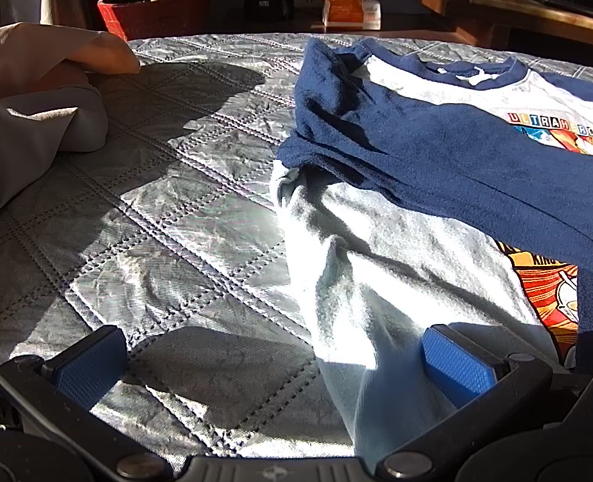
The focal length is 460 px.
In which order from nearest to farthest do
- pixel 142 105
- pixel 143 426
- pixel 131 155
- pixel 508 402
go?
pixel 508 402 → pixel 143 426 → pixel 131 155 → pixel 142 105

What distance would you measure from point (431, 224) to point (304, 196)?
0.06m

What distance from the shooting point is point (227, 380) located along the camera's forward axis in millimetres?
144

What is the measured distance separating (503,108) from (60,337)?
321 mm

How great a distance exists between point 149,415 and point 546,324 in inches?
5.93

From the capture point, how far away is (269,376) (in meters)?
0.15

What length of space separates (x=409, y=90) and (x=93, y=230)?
0.837 ft

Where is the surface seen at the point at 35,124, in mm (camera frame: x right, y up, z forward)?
(-145, 64, 217)

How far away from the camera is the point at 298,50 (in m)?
0.41

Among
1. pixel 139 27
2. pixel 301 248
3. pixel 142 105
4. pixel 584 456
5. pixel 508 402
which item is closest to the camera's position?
pixel 584 456

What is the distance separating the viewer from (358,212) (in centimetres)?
21.0

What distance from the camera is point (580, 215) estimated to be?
7.95 inches

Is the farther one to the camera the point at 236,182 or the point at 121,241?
the point at 236,182

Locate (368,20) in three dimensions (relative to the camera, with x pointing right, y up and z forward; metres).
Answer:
(0.172, 0.506, 0.953)

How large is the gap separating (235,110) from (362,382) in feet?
0.72

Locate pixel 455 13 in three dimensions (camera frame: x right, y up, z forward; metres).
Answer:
(0.342, 0.476, 0.832)

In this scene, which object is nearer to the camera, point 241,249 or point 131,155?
point 241,249

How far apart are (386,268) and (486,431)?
0.11 meters

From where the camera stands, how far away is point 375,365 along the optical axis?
0.453ft

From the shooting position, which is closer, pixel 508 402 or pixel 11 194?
pixel 508 402

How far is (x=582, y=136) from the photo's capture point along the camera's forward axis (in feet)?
0.97

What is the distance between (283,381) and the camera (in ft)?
0.47

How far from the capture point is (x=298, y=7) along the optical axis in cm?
107.3
